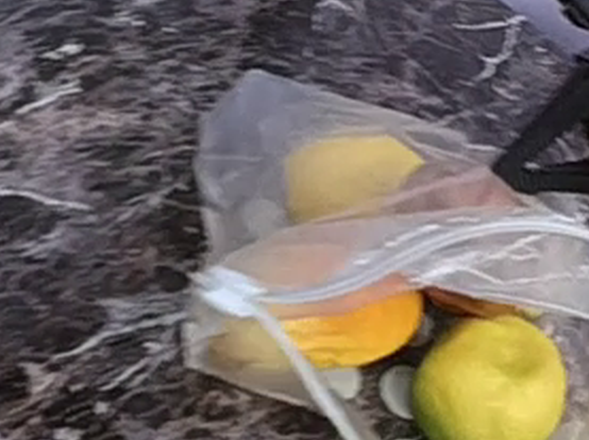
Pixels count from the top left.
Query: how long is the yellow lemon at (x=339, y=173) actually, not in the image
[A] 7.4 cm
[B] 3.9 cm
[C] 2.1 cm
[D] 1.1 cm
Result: [A]
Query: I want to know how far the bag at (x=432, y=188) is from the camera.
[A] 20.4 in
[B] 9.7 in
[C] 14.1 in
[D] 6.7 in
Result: [C]
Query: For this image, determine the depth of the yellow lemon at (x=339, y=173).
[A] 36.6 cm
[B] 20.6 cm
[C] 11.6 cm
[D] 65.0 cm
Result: [A]
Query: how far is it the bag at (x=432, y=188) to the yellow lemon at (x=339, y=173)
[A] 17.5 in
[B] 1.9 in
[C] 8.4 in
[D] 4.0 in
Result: [B]
